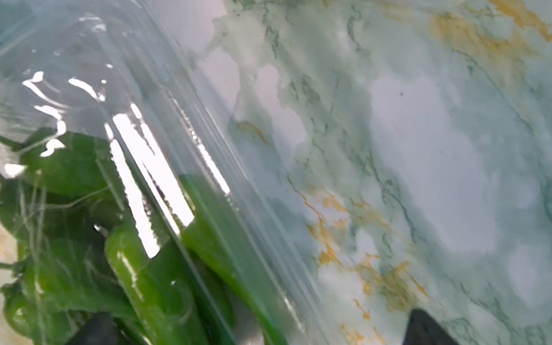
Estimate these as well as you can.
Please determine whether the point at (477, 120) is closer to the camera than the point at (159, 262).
no
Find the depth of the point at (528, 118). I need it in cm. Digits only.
17.1
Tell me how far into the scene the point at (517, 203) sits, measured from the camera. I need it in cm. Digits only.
17.5
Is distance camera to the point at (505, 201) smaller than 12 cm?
no
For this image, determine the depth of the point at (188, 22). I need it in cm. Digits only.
16.0
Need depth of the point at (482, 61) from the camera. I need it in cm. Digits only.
16.7
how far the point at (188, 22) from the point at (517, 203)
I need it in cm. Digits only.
16.6
